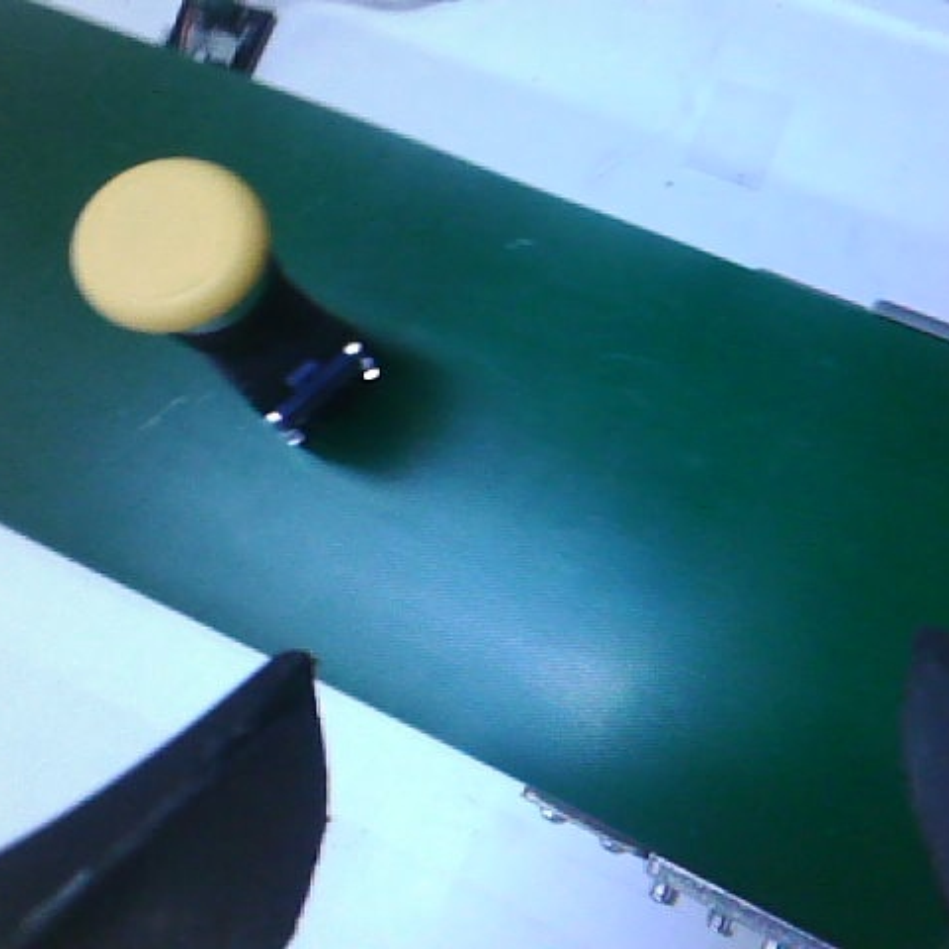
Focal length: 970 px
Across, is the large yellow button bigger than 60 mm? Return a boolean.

false

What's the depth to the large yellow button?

around 159 mm

